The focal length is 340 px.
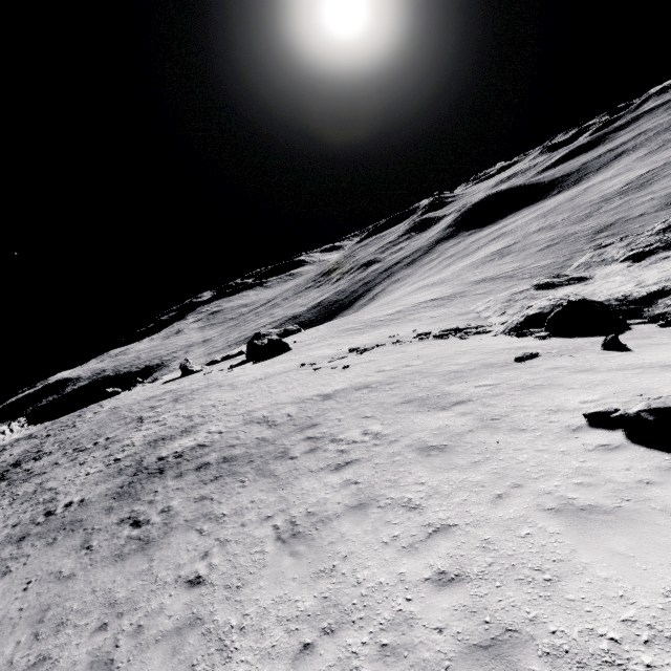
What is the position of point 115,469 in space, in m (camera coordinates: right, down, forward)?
(-12.11, 7.37, 18.50)

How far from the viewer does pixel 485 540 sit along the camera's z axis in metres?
5.41

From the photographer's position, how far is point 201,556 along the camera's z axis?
28.0ft

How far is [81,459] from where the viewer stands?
2353 cm

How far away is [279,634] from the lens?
5473 mm

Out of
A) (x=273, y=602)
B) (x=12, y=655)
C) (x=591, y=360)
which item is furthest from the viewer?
(x=591, y=360)

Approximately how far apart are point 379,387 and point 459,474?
8643mm

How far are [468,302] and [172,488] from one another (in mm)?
38344

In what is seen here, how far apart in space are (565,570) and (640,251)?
122 feet

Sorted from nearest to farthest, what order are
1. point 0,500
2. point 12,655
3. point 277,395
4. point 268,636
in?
point 268,636
point 12,655
point 277,395
point 0,500

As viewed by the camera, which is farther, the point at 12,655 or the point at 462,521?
the point at 12,655

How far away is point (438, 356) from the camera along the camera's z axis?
19.3 metres

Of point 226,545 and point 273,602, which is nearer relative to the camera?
point 273,602

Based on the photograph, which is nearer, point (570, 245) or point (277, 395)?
point (277, 395)

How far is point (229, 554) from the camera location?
814cm

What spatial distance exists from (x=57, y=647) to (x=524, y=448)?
11495 mm

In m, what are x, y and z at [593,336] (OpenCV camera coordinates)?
(12.48, 0.03, 16.20)

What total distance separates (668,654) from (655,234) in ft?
137

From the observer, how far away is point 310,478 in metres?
10.0

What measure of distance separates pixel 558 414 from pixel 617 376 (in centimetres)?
252

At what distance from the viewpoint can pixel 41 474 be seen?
24688 millimetres

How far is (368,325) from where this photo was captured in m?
46.5

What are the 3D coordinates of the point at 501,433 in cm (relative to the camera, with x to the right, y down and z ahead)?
(424, 250, 855)
